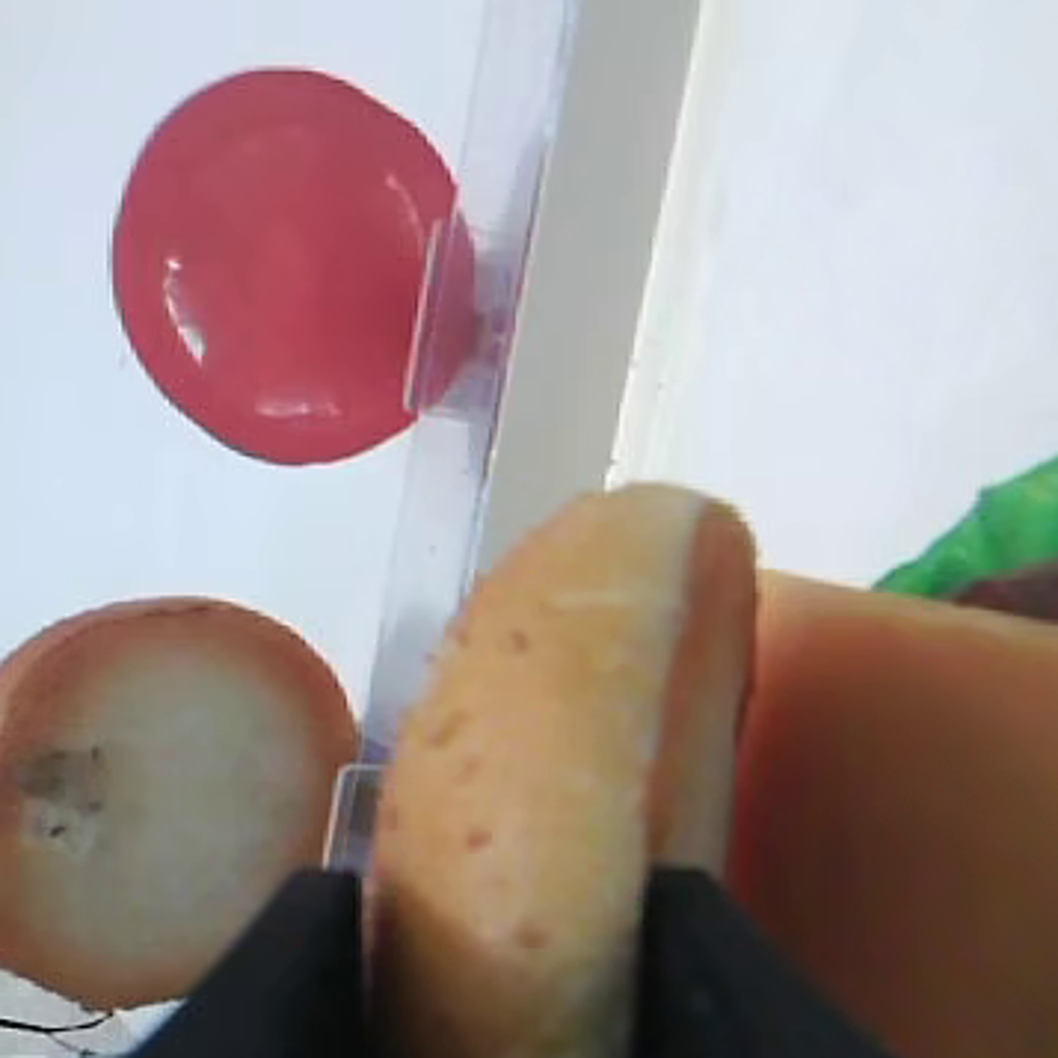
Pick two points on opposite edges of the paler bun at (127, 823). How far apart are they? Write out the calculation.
Physical size ≈ 9.0 cm
Opposite edges: (54, 988), (225, 603)
Apparent size = sqrt((225 - 54)^2 + (988 - 603)^2) = 421 px
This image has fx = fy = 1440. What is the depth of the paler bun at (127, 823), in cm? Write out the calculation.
Depth = focal length * physical size / apparent size = 1440 * 9.0 / 421 = 30.8 cm
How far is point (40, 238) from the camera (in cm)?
57.2
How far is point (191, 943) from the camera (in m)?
0.324
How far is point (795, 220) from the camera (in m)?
0.255
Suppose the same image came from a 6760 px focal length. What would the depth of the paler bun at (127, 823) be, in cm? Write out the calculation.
Depth = focal length * physical size / apparent size = 6760 * 9.0 / 421 = 144.5 cm
